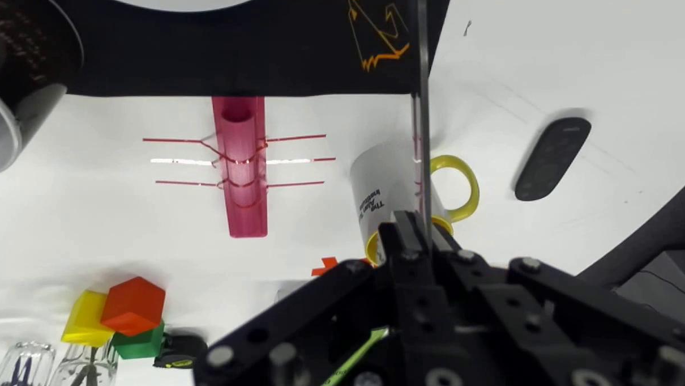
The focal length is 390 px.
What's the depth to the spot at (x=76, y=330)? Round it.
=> ~48 cm.
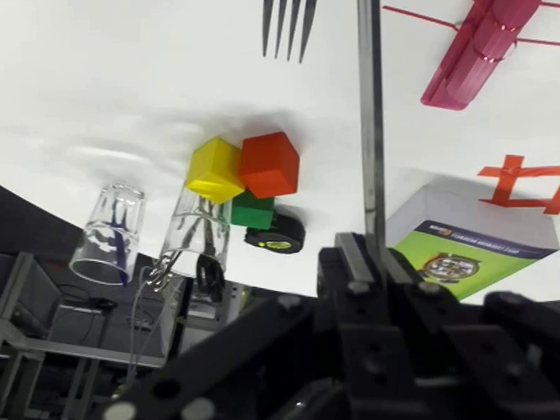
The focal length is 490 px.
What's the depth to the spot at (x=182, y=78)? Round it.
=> ~47 cm.
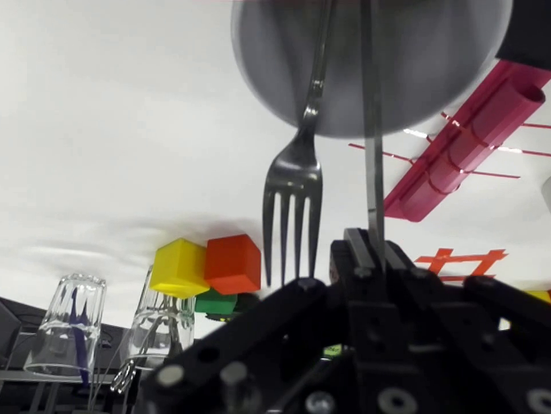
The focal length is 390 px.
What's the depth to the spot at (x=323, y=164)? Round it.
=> ~34 cm.
